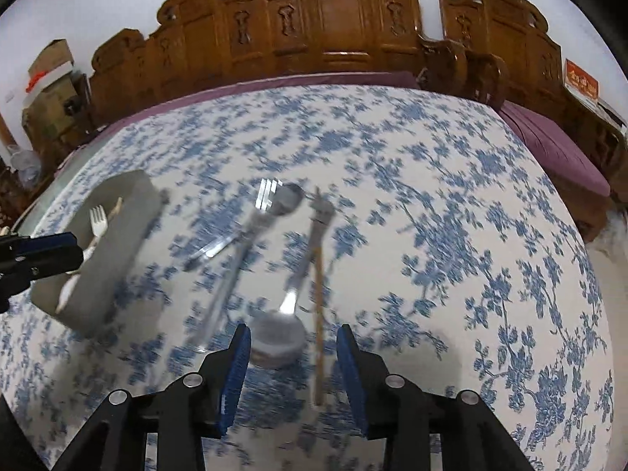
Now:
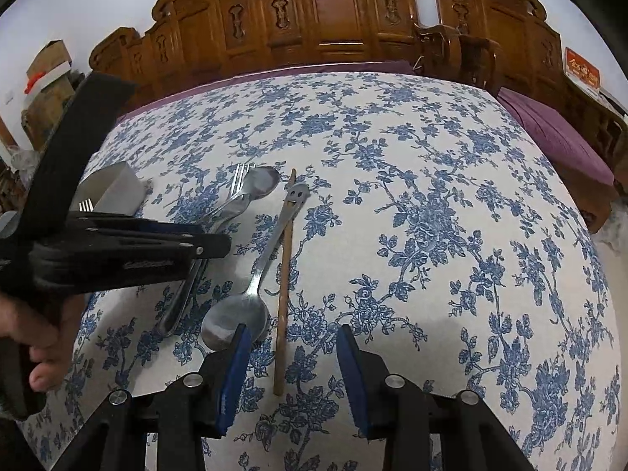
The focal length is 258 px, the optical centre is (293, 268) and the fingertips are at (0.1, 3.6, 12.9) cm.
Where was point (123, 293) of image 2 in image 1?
[147, 306]
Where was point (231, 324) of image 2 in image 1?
[271, 341]
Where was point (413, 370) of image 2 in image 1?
[435, 377]
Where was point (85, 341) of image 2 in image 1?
[105, 354]
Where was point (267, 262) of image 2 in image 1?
[300, 280]
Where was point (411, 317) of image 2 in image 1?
[433, 331]
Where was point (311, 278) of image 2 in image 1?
[343, 296]
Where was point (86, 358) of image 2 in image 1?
[107, 373]
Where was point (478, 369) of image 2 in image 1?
[490, 375]
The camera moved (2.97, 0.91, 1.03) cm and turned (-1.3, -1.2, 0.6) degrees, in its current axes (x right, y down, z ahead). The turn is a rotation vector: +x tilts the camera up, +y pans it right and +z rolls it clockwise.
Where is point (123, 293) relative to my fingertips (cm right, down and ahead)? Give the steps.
Same point in image 1: (147, 306)
Lens distortion: too large to triangulate
Depth ≈ 21.1 cm
Right of the camera ≈ -16.6 cm
Down from the camera ≈ 2.4 cm
Offset = (right, down, depth) - fingertips = (-16.6, 2.4, 21.1) - (0.1, 3.6, 12.9) = (-16.7, -1.2, 8.2) cm
Between the fingers? no
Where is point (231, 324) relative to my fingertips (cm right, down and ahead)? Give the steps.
Same point in image 1: (271, 341)
Lens distortion: small
Without the rotation = (271, 341) rotated by (1.3, 1.2, -0.6) degrees = (277, 335)
Shift in x = 277 - 231 = 46 px
Pixels from centre = 277 - 293 = -16 px
Depth = (focal length × move right - pixels from centre × move ahead) / shift = (258 × 2.97 - (-16) × 1.03) / 46 = (766.26 - (-16.48)) / 46 = 782.74 / 46 = 17.0 cm
Right of the camera ≈ -4.3 cm
Down from the camera ≈ 3.9 cm
Offset = (right, down, depth) - fingertips = (-4.3, 3.9, 17.0) - (0.1, 3.6, 12.9) = (-4.4, 0.3, 4.1) cm
Between the fingers? no
